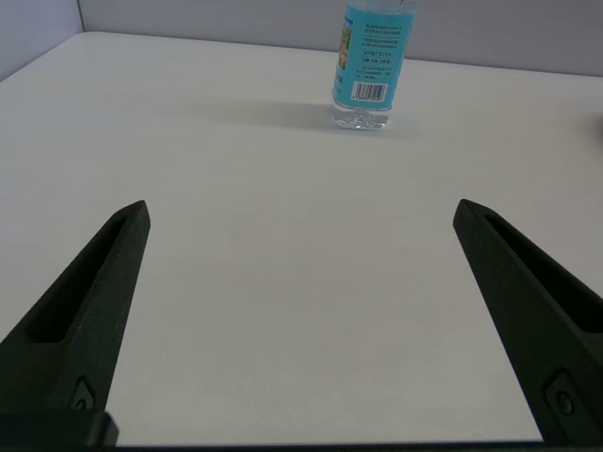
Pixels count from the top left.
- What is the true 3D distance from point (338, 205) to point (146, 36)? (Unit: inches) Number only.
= 17.7
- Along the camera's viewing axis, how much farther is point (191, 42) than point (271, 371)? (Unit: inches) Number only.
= 14.9
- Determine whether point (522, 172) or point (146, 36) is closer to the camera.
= point (522, 172)
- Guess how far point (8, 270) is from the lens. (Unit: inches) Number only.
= 8.7
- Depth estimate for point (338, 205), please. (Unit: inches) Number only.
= 12.0
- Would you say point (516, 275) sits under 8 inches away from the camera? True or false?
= True.
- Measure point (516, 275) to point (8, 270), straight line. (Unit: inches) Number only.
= 9.9
